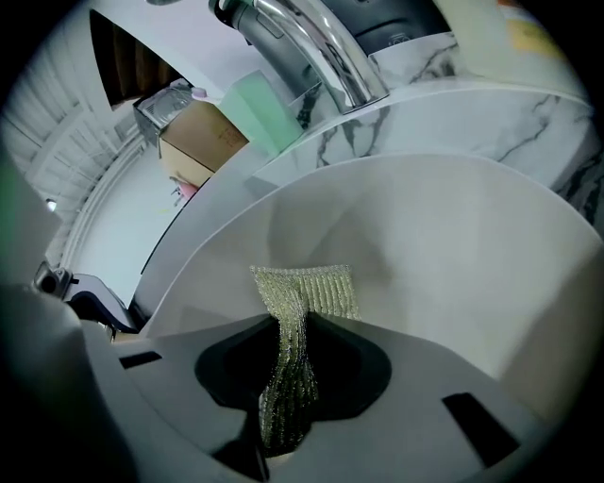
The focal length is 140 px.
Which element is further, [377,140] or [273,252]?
[273,252]

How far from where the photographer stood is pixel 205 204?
0.607ft

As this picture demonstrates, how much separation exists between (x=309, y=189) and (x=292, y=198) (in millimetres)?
16

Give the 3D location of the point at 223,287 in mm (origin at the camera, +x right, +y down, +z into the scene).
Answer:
(-66, 39, 111)

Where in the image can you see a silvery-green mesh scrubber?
[307,293]

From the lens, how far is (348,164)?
0.328ft

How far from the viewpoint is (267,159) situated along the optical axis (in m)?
0.180

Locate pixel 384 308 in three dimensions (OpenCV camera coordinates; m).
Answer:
(0.069, 0.055, 0.102)

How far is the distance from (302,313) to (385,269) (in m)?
0.077

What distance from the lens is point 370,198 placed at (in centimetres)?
10.2

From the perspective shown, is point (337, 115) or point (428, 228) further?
point (337, 115)

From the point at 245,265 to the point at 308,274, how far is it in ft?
0.181

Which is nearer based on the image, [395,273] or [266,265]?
[395,273]

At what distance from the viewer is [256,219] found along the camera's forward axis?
0.116 m

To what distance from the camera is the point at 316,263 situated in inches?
5.21

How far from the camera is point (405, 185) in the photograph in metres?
0.085

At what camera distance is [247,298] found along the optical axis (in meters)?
0.121

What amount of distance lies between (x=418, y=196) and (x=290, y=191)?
9.7 centimetres
